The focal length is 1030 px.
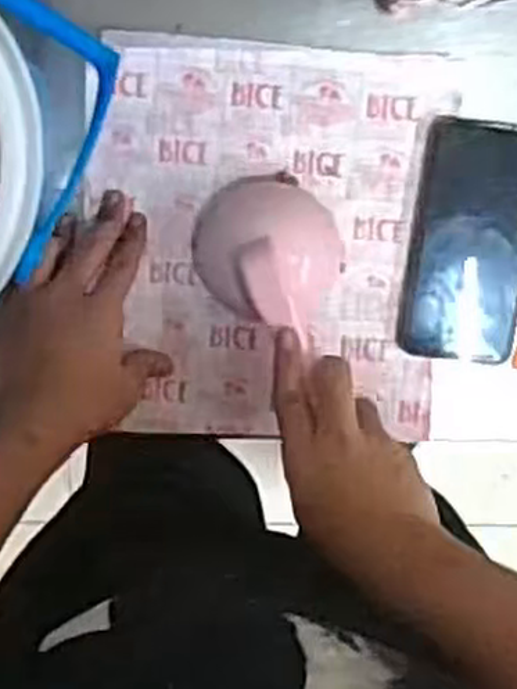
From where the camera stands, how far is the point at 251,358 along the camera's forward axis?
0.735 m

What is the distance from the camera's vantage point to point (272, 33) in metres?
0.711

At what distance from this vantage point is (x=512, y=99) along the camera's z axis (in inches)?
28.06

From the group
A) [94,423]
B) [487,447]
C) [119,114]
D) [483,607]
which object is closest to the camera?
[483,607]

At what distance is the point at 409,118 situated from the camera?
0.708 m

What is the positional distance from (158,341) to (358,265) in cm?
15.1

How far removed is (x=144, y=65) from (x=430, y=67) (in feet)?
0.640

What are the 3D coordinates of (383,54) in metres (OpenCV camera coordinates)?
(0.085, -0.199, 0.702)

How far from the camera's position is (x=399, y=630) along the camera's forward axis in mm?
586

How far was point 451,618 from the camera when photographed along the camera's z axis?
570mm

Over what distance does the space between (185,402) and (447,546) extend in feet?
0.744

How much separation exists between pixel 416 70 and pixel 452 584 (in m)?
0.343

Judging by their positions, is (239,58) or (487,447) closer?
(239,58)

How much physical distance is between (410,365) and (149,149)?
0.240 metres

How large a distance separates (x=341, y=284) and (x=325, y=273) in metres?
0.027

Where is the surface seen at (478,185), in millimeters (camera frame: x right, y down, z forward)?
(151, -110, 715)

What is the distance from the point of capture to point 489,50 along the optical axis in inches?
27.79

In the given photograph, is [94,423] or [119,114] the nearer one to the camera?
[94,423]

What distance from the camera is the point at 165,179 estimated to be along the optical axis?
705 mm

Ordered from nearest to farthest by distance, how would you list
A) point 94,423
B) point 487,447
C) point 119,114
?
point 94,423 → point 119,114 → point 487,447

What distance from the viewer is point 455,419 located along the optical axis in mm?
1576

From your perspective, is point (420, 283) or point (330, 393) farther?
point (420, 283)

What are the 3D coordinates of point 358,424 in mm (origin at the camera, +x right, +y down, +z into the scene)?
(61, 50, 647)
